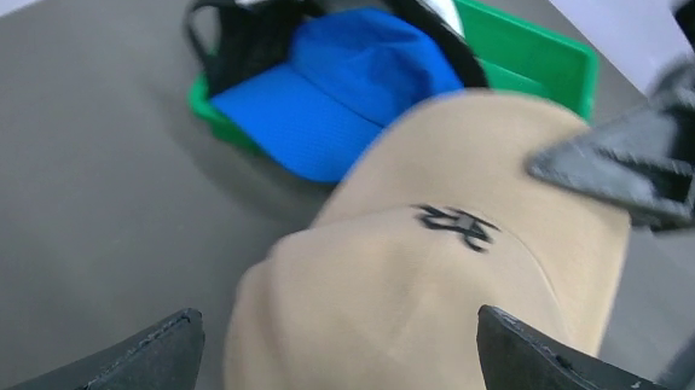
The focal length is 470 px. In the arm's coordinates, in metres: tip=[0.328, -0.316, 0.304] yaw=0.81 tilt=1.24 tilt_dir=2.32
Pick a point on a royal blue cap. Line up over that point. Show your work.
Royal blue cap: pixel (329, 88)
Going straight down, the gripper lands at: (318, 346)
Gap right in the image ≈ 0.023 m
Gap up in the image ≈ 0.247 m
Image right, in the arm's axes = (cos(yaw), sin(yaw)) = (cos(0.81), sin(0.81)) = (0.689, 0.724)
Image up, in the arm's axes = (-sin(yaw), cos(yaw)) = (-0.724, 0.689)
Move = gap right × image right + gap up × image up = 0.023 × (0.689, 0.724) + 0.247 × (-0.724, 0.689) = (-0.163, 0.187) m
Target = tip + move = (0.328, -0.316) + (-0.163, 0.187) = (0.165, -0.129) m
Distance to move = √((-0.163)² + 0.187²) = 0.248 m
Lined up before moving (within 0.02 m)? 0.248 ≥ 0.02, so no
